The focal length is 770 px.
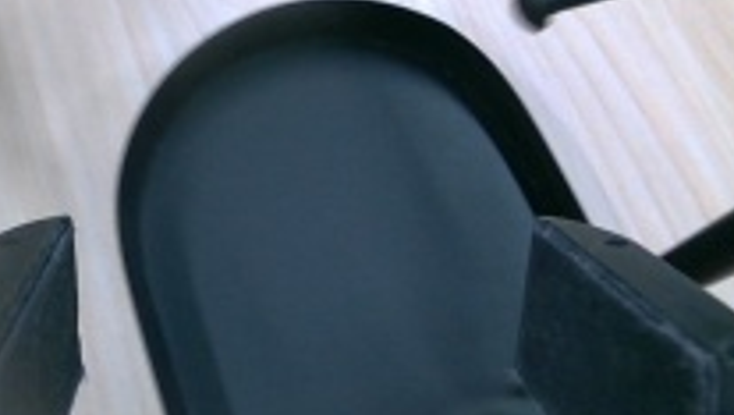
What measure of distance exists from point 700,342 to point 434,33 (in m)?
0.235

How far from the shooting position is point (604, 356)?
0.289 ft

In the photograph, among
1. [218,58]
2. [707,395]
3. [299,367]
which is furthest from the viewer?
[218,58]

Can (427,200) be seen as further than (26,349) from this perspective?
Yes

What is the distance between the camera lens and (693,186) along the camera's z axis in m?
0.310

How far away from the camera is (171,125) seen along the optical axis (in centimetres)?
30.4

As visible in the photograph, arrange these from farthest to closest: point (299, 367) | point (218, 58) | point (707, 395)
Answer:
point (218, 58), point (299, 367), point (707, 395)

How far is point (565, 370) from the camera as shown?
97 mm

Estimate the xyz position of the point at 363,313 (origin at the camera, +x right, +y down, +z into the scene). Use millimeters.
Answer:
(-2, 39, 288)

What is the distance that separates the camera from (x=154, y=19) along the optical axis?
32.2cm

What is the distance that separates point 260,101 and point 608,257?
234 millimetres

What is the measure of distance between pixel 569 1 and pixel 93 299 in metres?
0.225

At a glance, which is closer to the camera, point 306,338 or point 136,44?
point 306,338

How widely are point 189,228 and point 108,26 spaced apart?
99 millimetres

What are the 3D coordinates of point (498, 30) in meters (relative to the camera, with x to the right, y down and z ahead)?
(0.051, -0.071, 0.325)

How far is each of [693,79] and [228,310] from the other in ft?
0.654

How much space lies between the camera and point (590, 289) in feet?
0.299

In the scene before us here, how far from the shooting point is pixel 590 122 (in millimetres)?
315

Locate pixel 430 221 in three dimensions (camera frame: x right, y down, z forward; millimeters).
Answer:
(23, 5, 299)

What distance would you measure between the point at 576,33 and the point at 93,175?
0.661 feet

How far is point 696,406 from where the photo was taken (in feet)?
0.241

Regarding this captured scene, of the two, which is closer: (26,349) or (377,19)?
(26,349)

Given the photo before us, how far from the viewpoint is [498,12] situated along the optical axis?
32.8 centimetres
